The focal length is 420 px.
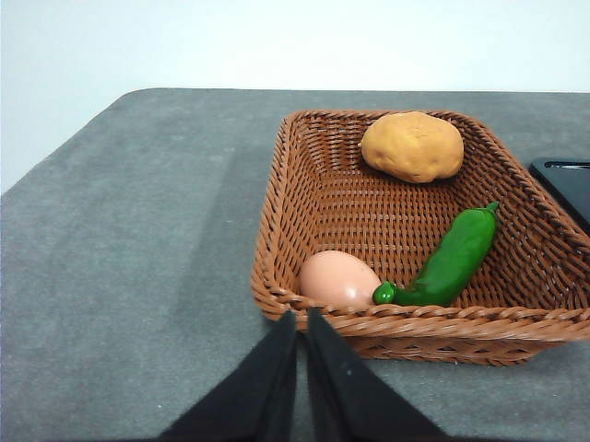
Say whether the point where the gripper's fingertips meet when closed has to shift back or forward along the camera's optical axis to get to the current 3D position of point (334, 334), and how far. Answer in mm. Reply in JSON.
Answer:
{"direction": "back", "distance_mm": 19}

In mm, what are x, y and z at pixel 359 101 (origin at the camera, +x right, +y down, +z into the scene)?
(91, -189, 659)

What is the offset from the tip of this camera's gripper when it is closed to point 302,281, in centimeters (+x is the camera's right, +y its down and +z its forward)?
(0.0, 0.6, 12.8)

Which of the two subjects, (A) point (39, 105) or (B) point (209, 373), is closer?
(B) point (209, 373)

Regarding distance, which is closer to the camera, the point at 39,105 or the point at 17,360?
the point at 17,360

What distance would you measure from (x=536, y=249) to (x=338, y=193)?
173 millimetres

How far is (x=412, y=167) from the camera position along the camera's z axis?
0.378m

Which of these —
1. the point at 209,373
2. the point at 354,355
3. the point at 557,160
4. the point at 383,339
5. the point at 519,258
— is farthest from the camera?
the point at 557,160

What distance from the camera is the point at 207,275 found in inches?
12.16

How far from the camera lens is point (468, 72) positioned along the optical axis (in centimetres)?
70.4

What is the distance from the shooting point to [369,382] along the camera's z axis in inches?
3.21

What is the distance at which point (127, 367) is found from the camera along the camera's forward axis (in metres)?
0.241

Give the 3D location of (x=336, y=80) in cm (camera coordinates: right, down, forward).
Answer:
(5.9, -23.8, 70.7)

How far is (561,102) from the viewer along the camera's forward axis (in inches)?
26.06

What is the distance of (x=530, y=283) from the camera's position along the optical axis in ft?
0.875

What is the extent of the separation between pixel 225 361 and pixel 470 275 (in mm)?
162

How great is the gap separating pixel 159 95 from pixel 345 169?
1.277ft

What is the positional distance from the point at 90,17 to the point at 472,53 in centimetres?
60.2

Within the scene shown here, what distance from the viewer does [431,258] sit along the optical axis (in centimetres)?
27.9

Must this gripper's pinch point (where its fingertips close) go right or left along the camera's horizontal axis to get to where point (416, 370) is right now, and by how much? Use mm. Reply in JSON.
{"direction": "right", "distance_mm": 65}

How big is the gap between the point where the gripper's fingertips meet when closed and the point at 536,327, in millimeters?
125

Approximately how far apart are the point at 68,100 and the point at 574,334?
2.516 feet

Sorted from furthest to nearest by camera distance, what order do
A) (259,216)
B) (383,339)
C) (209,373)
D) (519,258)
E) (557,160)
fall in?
(557,160)
(259,216)
(519,258)
(209,373)
(383,339)

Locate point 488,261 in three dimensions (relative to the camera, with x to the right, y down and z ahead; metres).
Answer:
(0.136, 0.029, 0.308)

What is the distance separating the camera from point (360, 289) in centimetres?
23.3

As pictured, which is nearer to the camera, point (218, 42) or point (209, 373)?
point (209, 373)

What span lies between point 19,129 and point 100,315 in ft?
2.006
